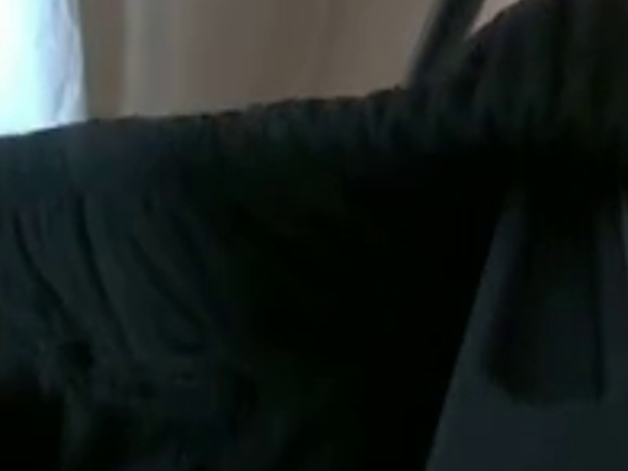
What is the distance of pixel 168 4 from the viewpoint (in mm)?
850

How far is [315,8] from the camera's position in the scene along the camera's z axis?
92.3 centimetres

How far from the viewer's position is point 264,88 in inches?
40.04

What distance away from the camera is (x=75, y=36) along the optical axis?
2.752ft
